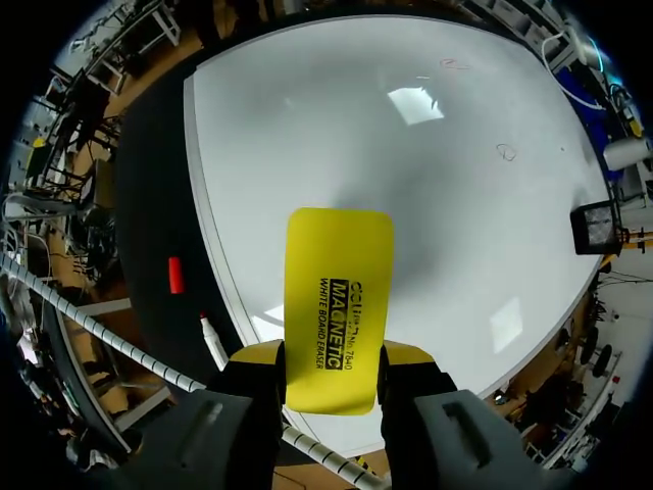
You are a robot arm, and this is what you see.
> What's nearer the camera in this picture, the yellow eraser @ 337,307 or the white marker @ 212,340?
the yellow eraser
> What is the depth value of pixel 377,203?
0.179 m
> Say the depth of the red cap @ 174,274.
0.177 m
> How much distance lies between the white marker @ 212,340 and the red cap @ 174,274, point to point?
0.078 m
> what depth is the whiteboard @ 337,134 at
0.183 m
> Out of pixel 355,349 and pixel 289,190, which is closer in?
pixel 355,349
